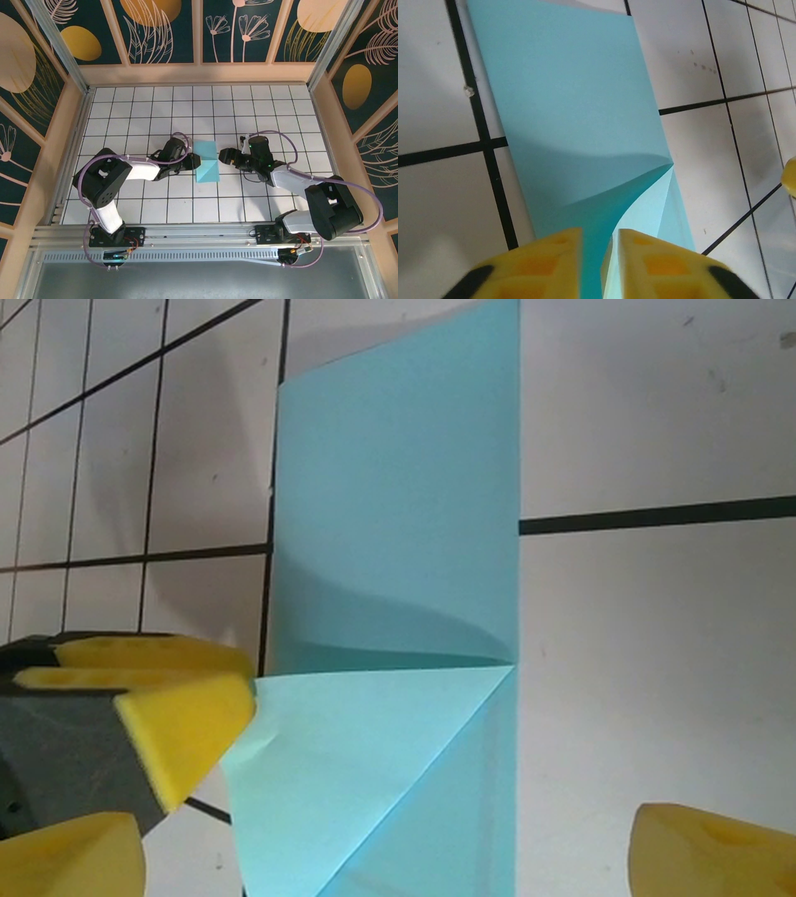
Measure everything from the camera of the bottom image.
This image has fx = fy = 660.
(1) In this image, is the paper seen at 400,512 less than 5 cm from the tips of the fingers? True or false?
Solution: false
